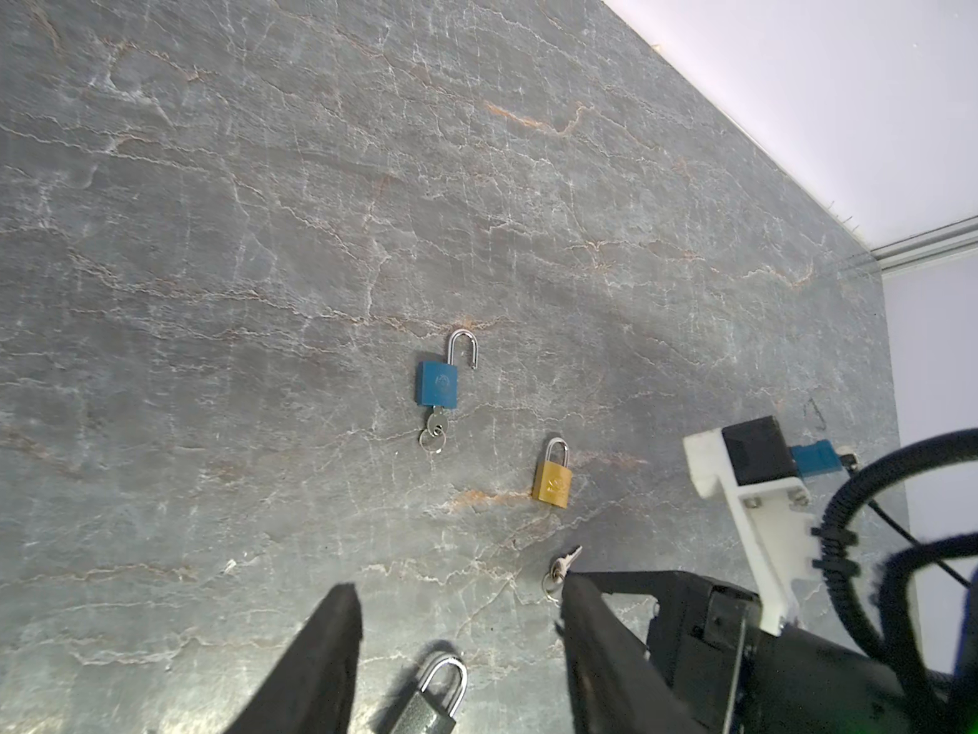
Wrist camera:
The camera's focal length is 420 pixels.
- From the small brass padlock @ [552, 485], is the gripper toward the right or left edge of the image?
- Left.
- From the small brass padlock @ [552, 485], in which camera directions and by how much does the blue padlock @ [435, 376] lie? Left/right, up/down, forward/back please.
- Left by 7.5 centimeters, up by 6.7 centimeters, back by 2.6 centimeters.
